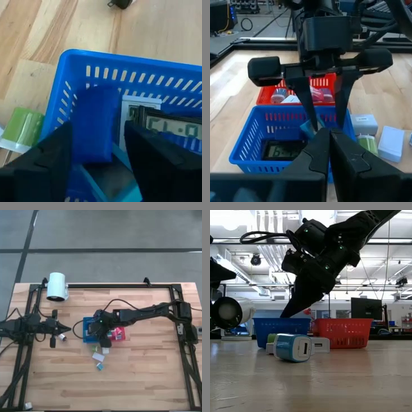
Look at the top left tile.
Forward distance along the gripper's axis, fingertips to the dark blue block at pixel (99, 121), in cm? 2.9 cm.
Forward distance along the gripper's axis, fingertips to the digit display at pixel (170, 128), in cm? 2.9 cm.
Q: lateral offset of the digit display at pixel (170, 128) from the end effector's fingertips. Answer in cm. Right: 5.6 cm.
